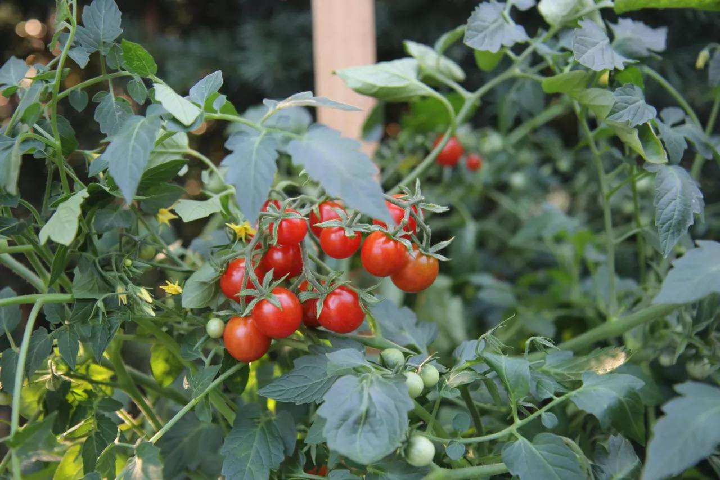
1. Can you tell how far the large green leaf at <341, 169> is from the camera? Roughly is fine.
14 in
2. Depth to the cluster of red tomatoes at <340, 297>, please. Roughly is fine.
16 in
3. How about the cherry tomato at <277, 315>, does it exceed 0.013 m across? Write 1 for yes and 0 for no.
1
